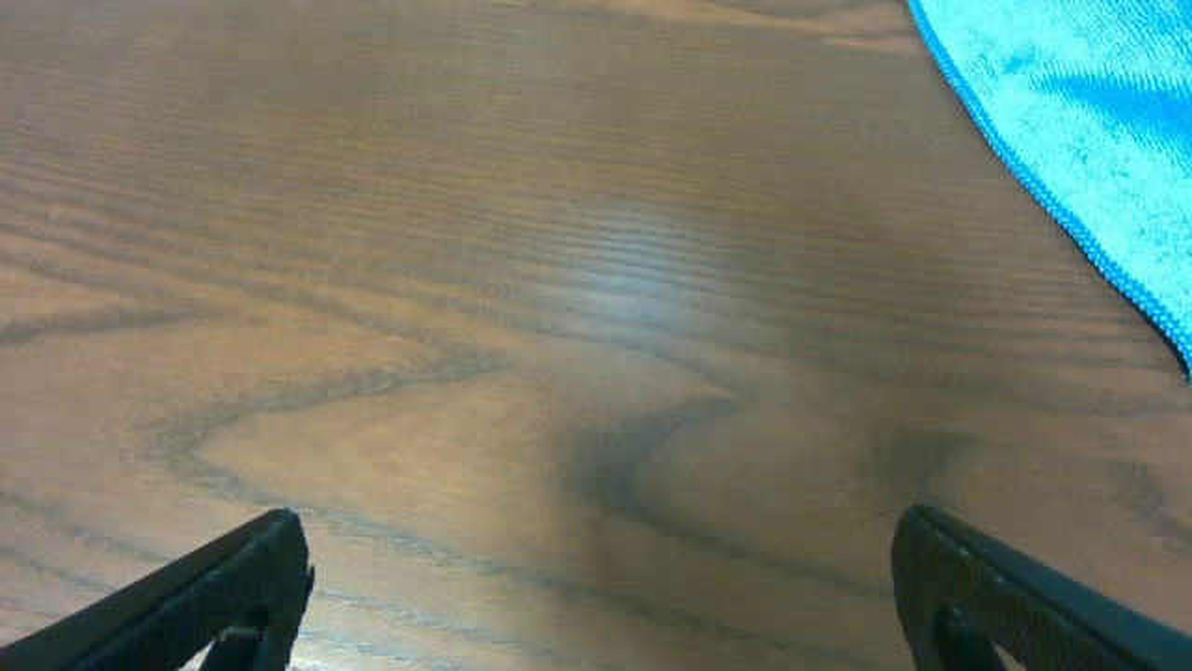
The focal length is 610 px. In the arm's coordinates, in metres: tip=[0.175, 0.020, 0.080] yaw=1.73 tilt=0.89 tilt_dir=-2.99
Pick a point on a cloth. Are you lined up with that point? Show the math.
Cloth: at (1066, 68)
Spot straight below the gripper: (587, 589)
Offset right in the image ≈ 0.205 m
Offset up in the image ≈ 0.208 m
Image right, in the arm's axes = (cos(yaw), sin(yaw)) = (cos(1.73), sin(1.73)) = (-0.159, 0.987)
Image up, in the arm's axes = (-sin(yaw), cos(yaw)) = (-0.987, -0.159)
Move = offset right × image right + offset up × image up = 0.205 × (-0.159, 0.987) + 0.208 × (-0.987, -0.159) = (-0.238, 0.169) m
Goal = tip + move = (0.175, 0.020) + (-0.238, 0.169) = (-0.063, 0.189) m
Distance to move = √((-0.238)² + 0.169²) = 0.292 m
Lined up (within 0.02 m)? 0.292 ≥ 0.02, so no
